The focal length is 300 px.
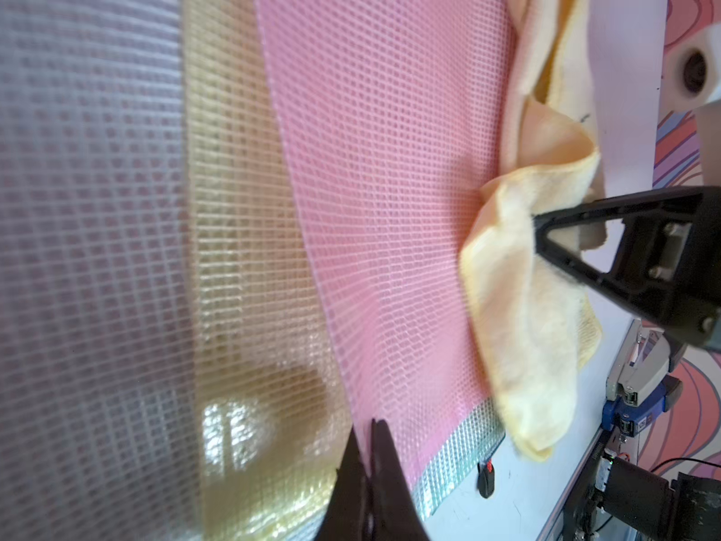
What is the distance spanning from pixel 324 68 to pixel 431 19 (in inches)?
2.12

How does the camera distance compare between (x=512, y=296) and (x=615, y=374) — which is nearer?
(x=512, y=296)

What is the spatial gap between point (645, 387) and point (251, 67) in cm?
51.9

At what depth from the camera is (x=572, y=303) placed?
181 mm

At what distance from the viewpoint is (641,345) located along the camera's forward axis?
16.88 inches

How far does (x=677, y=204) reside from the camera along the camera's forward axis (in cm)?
15.0

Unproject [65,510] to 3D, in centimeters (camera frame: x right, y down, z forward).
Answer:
(-6.7, 5.1, 7.0)

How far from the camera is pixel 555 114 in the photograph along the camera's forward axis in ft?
0.465

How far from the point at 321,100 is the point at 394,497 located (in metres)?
0.093

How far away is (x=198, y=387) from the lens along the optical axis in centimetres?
8.3

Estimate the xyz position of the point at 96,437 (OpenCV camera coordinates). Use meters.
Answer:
(-0.061, 0.036, 0.070)

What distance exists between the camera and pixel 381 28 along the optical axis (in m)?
0.093

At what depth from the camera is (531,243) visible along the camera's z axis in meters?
0.151

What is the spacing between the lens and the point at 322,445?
113mm

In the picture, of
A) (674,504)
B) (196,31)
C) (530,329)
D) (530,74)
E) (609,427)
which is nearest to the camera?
(196,31)

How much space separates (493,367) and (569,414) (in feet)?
0.274

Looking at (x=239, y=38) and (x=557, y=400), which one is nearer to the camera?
(x=239, y=38)

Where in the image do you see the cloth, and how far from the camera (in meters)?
(527, 318), 0.158 meters
